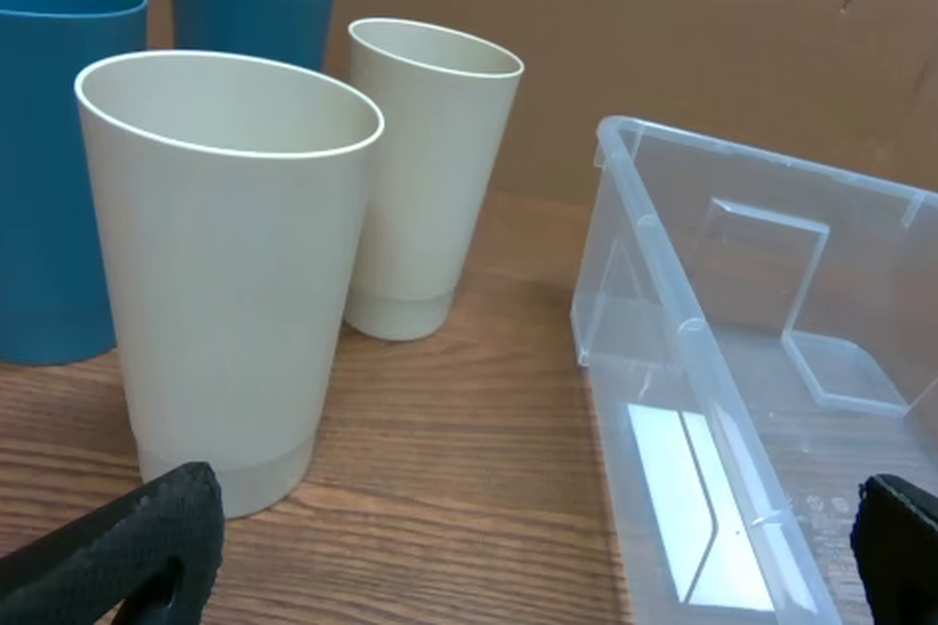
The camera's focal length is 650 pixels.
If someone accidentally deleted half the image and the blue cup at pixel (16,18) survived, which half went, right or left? Right.
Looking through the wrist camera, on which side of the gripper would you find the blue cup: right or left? Left.
